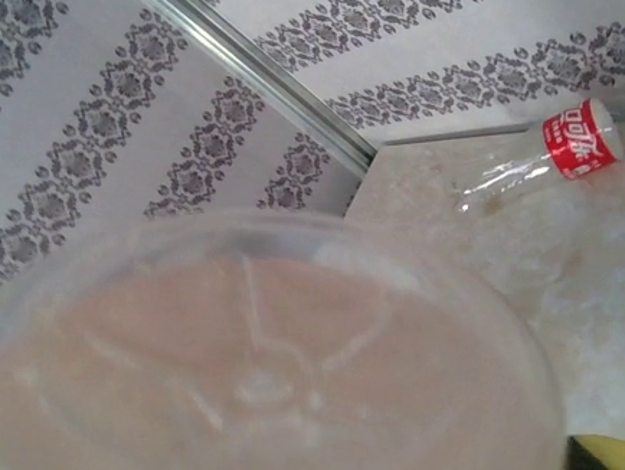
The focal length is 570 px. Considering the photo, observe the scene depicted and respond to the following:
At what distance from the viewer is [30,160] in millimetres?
670

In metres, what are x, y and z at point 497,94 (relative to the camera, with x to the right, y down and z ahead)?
(0.202, -0.153, 0.617)

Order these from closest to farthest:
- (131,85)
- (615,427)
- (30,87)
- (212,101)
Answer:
(615,427) → (30,87) → (131,85) → (212,101)

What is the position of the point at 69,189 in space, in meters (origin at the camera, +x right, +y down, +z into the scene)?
(-0.296, -0.055, 0.693)

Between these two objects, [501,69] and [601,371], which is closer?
[601,371]

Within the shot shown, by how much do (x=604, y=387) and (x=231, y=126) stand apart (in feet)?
1.87

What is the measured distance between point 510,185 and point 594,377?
9.23 inches

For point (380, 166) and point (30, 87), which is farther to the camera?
point (380, 166)

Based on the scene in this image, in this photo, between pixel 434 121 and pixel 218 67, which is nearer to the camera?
pixel 434 121

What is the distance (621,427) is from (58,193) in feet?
2.07

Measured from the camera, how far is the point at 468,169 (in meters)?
0.66

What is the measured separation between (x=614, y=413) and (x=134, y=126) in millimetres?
615

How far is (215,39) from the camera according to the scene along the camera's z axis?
0.76m

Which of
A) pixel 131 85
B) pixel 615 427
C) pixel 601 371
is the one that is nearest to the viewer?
pixel 615 427

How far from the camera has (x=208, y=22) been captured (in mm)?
748

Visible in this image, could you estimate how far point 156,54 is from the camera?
73.8 cm

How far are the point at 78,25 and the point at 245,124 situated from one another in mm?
243

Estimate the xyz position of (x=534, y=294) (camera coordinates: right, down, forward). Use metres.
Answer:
(0.202, 0.054, 0.508)

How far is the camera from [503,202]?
59.9 centimetres

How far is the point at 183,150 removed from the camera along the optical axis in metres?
0.77

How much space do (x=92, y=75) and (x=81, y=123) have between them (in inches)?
2.37

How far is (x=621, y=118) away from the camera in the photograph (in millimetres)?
532

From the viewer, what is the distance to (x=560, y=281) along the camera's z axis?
49.4cm
